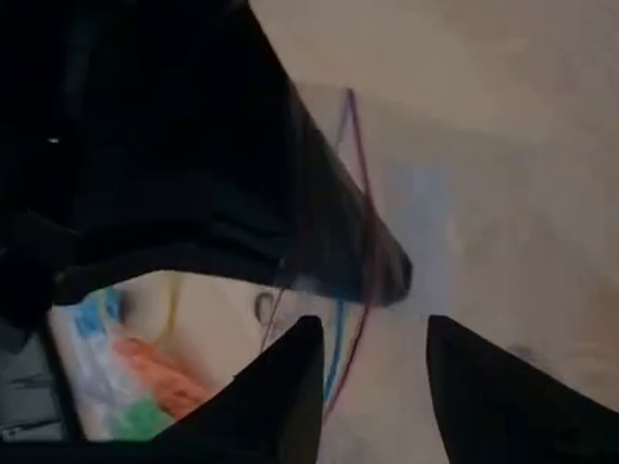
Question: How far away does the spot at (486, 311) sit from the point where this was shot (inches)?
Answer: 9.9 in

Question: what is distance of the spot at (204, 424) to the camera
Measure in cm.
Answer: 6.1 cm

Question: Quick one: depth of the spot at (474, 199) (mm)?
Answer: 260 mm

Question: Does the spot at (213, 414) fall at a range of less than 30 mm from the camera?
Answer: no

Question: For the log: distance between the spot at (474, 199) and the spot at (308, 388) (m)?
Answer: 0.209 m

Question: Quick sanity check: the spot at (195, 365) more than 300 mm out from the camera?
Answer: yes

